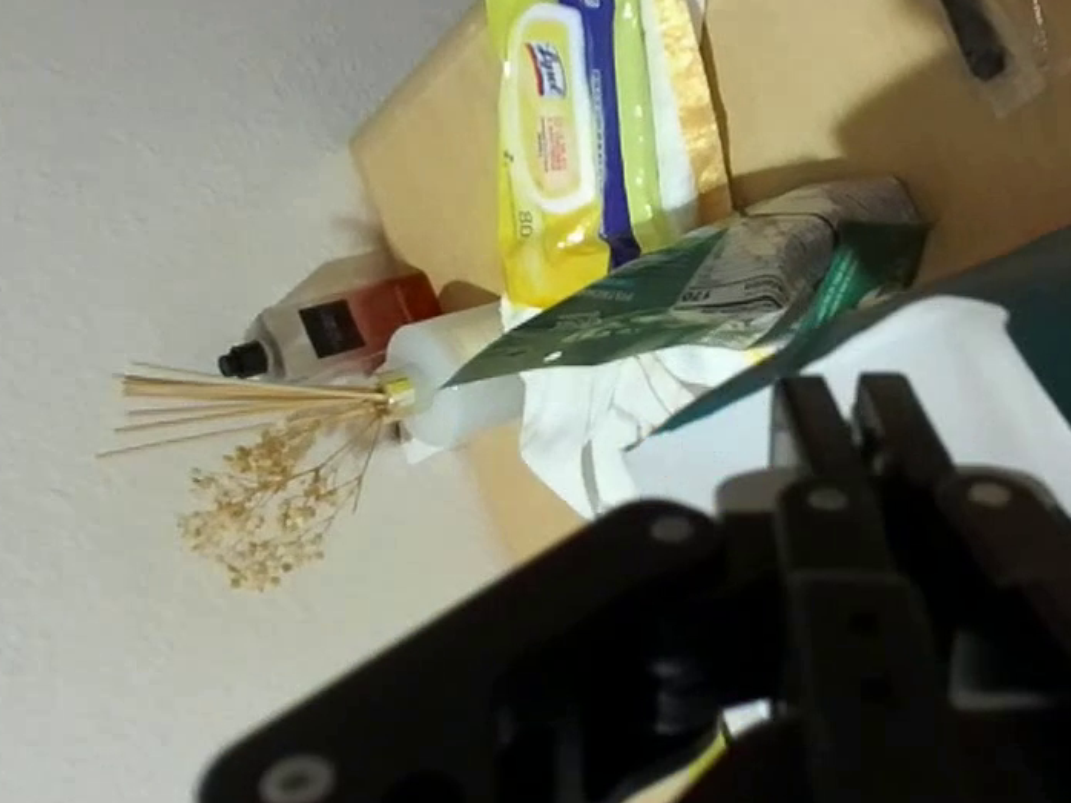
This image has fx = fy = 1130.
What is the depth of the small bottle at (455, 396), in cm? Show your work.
Physical span ~ 7.8 cm
Endpoints: (430, 319), (469, 439)
Span in the image = sqrt((469 - 430)**2 + (439 - 319)**2) = 126 px
Distance from the camera = focal length * physical span / span in the image = 1130 * 7.8 / 126 = 70.0 cm
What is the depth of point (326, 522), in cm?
61.9
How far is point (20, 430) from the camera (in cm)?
65.0
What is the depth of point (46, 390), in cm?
66.4
